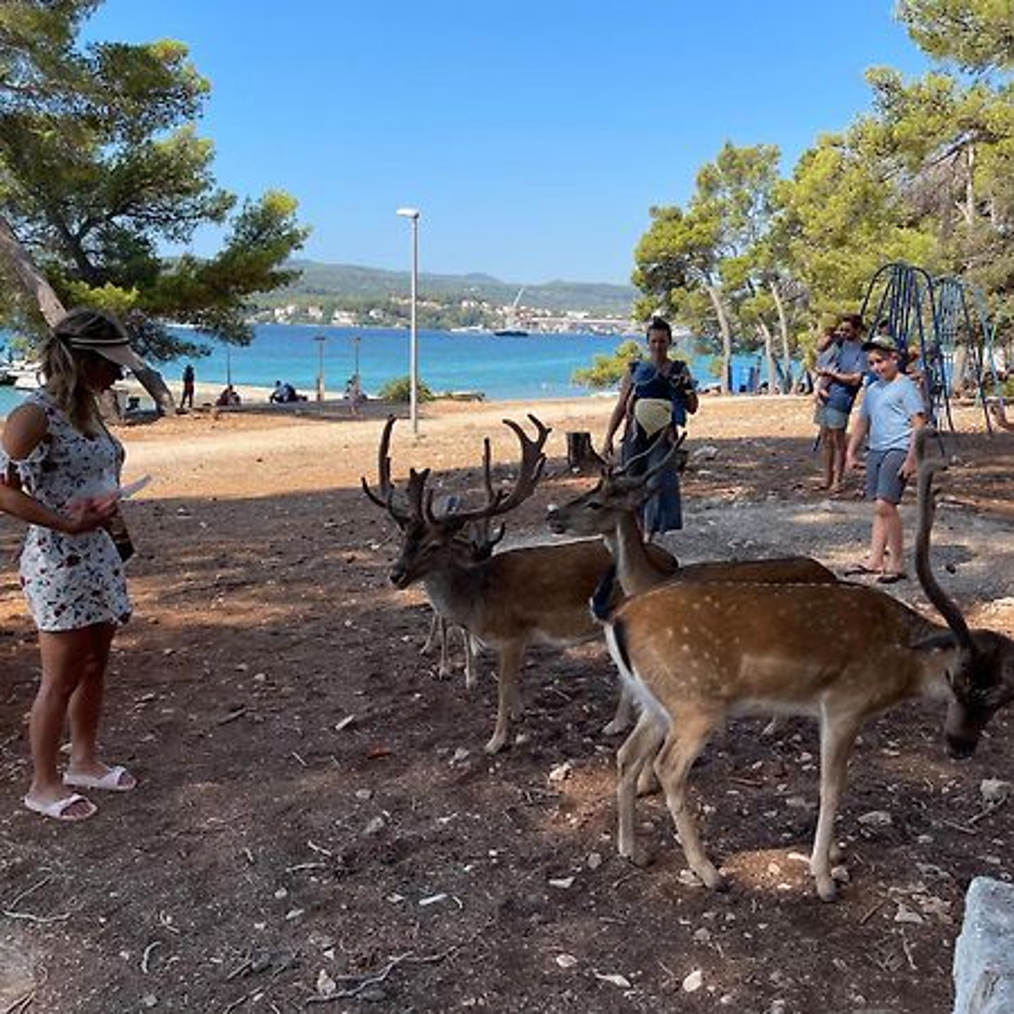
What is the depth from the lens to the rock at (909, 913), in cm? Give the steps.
Edge pixels: (893, 918), (923, 918)
Real size parallel to the image plane: about 10.1 cm
Size in pixels = 923 - 893 = 30 px
Focal length: about 1130 px
Depth = focal length * real size / size in pixels = 1130 * 10.1 / 30 = 380.4 cm
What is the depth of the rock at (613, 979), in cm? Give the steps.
Edge pixels: (595, 973), (631, 985)
Real size parallel to the image plane: about 12.1 cm
Size in pixels = sqrt((631 - 595)^2 + (985 - 973)^2) = 38 px
Depth = focal length * real size / size in pixels = 1130 * 12.1 / 38 = 359.8 cm
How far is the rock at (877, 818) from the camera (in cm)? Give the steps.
Edge pixels: (857, 819), (892, 819)
Real size parallel to the image plane: about 14.2 cm
Size in pixels = 892 - 857 = 35 px
Depth = focal length * real size / size in pixels = 1130 * 14.2 / 35 = 458.5 cm
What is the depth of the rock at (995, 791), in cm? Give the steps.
Edge pixels: (979, 791), (1011, 791)
Real size parallel to the image plane: about 13.5 cm
Size in pixels = 1011 - 979 = 32 px
Depth = focal length * real size / size in pixels = 1130 * 13.5 / 32 = 476.7 cm
